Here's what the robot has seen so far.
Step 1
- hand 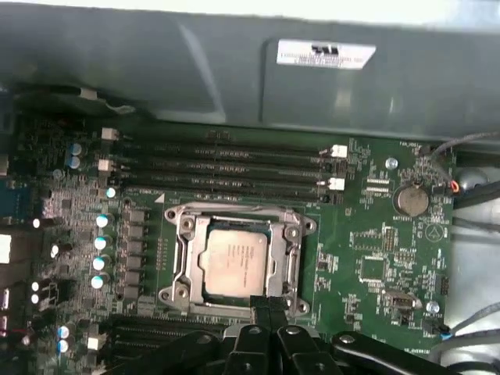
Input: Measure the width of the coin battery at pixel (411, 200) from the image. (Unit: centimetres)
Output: Approximately 2.3 centimetres
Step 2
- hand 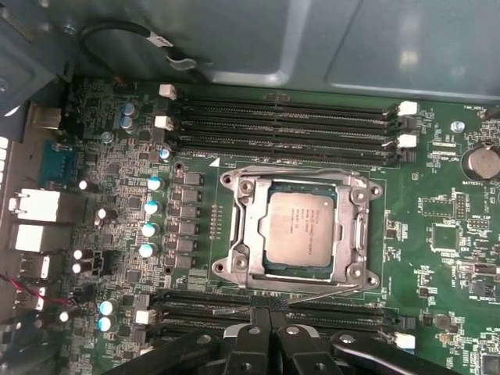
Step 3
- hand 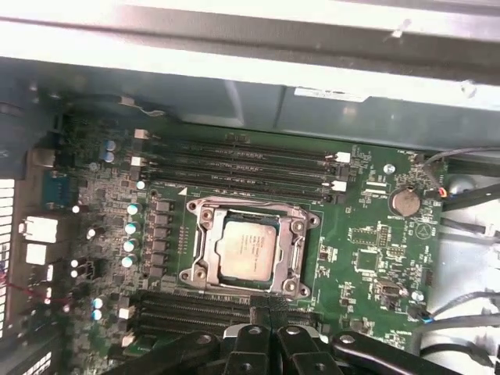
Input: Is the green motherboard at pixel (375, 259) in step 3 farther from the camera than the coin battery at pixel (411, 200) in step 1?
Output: Yes
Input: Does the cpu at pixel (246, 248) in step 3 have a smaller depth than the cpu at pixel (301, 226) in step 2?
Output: No
